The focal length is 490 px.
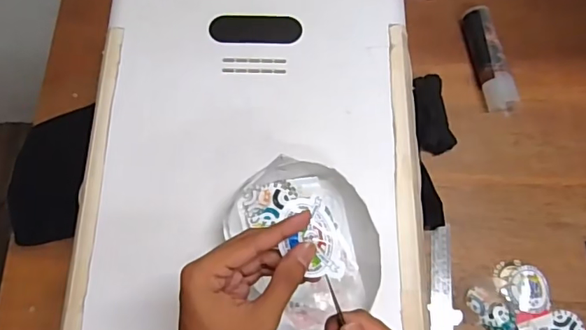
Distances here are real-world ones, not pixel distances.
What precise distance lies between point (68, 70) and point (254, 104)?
1.312ft

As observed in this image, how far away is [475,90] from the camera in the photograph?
0.821 meters

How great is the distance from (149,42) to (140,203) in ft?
0.731

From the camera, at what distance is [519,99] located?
0.808 metres

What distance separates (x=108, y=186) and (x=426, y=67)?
557 millimetres

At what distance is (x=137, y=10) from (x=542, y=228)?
2.176 feet

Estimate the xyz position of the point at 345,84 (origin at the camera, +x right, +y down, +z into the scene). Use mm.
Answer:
(65, -103, 626)

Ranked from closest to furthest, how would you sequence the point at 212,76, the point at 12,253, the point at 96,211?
the point at 96,211 → the point at 212,76 → the point at 12,253

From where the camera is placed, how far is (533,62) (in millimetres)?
851

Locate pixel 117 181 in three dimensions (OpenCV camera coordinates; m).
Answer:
(-0.207, 0.019, 0.562)

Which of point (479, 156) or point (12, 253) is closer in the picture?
point (12, 253)

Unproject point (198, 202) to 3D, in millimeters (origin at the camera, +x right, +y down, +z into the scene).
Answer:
(-110, 43, 558)

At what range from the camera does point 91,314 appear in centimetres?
52.1

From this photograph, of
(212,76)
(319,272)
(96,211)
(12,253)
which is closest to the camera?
(319,272)

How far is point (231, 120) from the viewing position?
1.973 feet

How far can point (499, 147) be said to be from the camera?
2.598ft

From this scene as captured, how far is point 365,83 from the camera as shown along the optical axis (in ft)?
2.058

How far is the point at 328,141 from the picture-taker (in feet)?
1.964

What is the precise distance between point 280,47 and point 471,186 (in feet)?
1.209

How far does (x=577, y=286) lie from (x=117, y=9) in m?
0.756

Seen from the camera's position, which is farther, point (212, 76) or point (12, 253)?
point (12, 253)

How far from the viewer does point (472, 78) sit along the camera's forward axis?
828 mm
